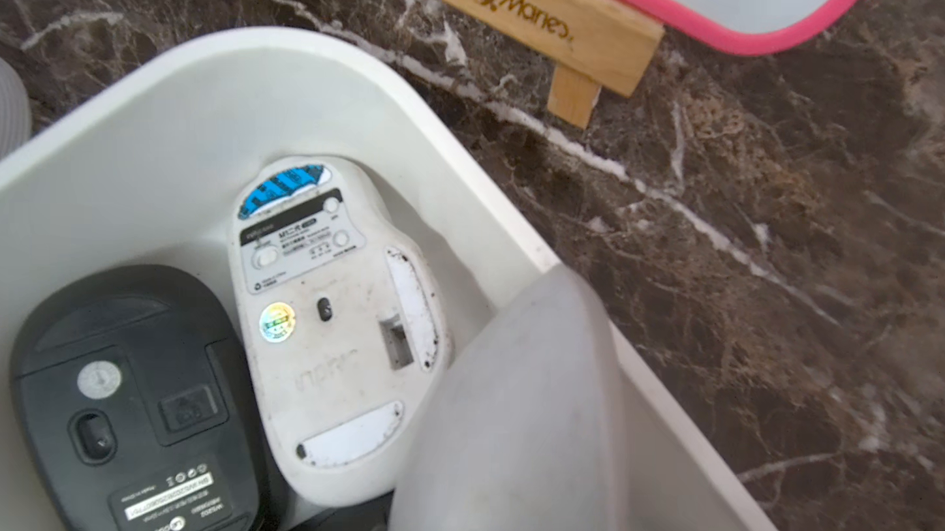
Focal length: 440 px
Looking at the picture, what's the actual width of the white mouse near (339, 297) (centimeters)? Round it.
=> 6 centimeters or so.
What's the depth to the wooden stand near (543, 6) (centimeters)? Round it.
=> About 13 centimeters from the camera.
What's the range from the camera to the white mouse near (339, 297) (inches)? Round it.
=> The white mouse near (339, 297) sits about 5 inches away.
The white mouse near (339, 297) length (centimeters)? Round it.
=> It's 11 centimeters long.
